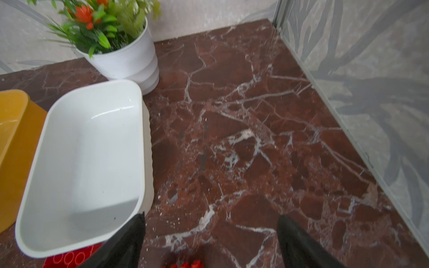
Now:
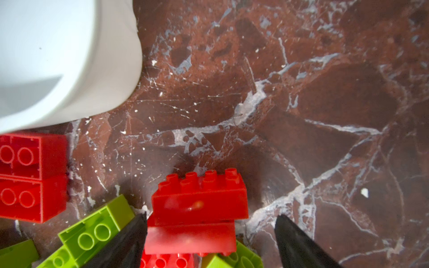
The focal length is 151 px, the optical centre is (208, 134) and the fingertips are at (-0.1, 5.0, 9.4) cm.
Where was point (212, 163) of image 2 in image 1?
[187, 257]
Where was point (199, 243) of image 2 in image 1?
out of view
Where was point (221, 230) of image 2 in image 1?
out of view
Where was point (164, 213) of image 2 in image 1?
out of view
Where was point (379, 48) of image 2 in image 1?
[263, 187]
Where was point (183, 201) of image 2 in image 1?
out of view
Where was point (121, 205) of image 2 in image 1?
out of view
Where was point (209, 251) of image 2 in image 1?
out of view
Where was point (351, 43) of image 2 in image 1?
[250, 184]
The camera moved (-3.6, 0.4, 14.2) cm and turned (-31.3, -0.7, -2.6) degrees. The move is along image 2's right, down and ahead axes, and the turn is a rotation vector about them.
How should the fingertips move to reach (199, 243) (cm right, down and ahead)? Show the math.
Match in image 1: out of view, so can't triangulate
Estimated depth ≈ 10.1 cm
Right of the camera ≈ -0.6 cm
Down from the camera ≈ 6.8 cm
Offset = (right, down, depth) − fingertips = (-0.6, 6.8, 10.1) − (-0.1, 5.0, 9.4) = (-0.5, 1.8, 0.7) cm
Between the fingers? no
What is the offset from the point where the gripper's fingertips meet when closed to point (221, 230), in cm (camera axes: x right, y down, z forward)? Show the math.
Match in image 1: out of view, so can't triangulate
Estimated depth ≈ 9.9 cm
Right of the camera ≈ 0.8 cm
Down from the camera ≈ 5.8 cm
Offset = (right, down, depth) − fingertips = (0.8, 5.8, 9.9) − (-0.1, 5.0, 9.4) = (0.9, 0.8, 0.5) cm
Between the fingers? yes
